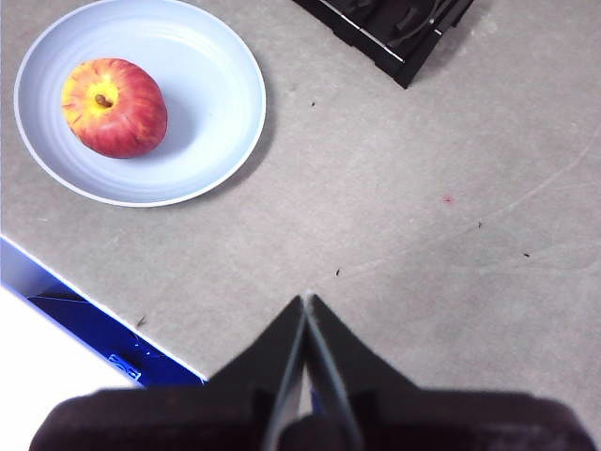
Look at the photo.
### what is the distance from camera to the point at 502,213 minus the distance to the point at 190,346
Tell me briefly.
3.2 in behind.

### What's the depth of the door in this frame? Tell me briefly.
I don't see any door in this image.

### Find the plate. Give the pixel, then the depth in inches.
202,84, 15.5 in

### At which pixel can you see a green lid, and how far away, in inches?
I don't see a green lid.

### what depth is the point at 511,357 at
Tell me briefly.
About 14.6 in from the camera.

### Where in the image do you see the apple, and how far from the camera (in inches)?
115,107, 11.8 in

